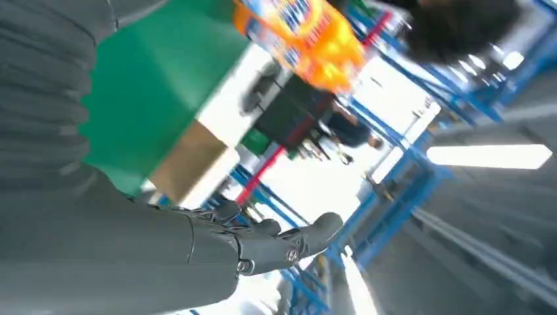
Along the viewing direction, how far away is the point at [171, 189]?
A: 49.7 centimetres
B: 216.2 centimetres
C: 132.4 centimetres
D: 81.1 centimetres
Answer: D: 81.1 centimetres
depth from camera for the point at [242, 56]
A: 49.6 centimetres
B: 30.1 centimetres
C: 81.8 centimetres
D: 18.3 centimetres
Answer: C: 81.8 centimetres
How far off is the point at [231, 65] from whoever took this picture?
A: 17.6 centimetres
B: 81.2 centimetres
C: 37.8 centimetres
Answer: B: 81.2 centimetres
